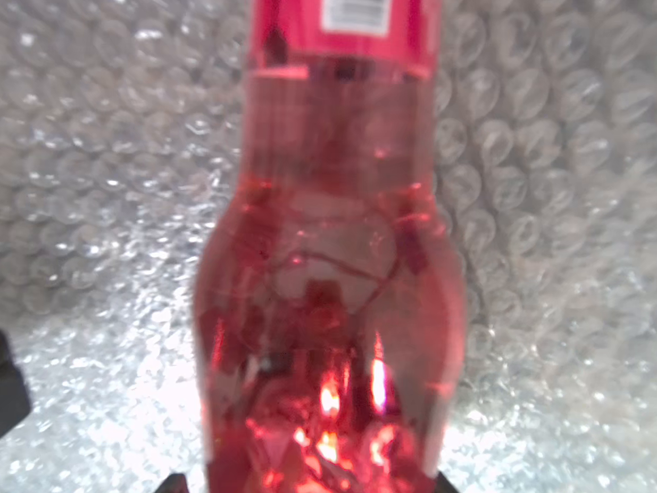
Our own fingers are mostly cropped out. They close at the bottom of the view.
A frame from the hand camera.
how far up or down should you move the gripper, in its own frame, to line up on the bubble wrap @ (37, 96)?
[1] down: 3.4 in
[2] up: 3.4 in
[2]

How far left or right should I steer the arm to line up with the bubble wrap?
[1] right: 2.9 in
[2] left: 2.9 in
[2]

What is the distance between the camera and the bubble wrap?
[1] 3.9 in
[2] 6.1 in
[1]

